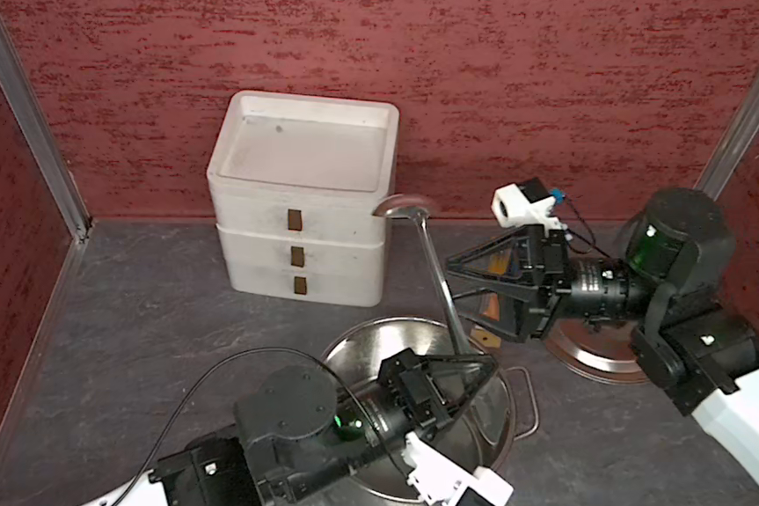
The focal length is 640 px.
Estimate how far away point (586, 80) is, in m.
1.028
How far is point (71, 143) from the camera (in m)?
1.132
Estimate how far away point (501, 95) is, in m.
1.050
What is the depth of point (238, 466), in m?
0.488
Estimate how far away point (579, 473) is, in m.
0.924
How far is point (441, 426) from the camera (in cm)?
50.5
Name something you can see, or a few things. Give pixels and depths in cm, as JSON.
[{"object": "white three-drawer organizer", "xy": [298, 186], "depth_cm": 94.3}]
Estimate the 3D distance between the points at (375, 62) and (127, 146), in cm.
47.0
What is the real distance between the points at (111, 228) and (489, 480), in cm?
97.0
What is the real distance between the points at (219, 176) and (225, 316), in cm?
26.3
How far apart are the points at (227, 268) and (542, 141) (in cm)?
59.5
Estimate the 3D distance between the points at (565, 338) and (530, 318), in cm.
54.6
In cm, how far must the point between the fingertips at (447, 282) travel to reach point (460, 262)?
3.7
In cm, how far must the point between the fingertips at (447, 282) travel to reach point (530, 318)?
8.0
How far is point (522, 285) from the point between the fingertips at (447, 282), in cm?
8.0
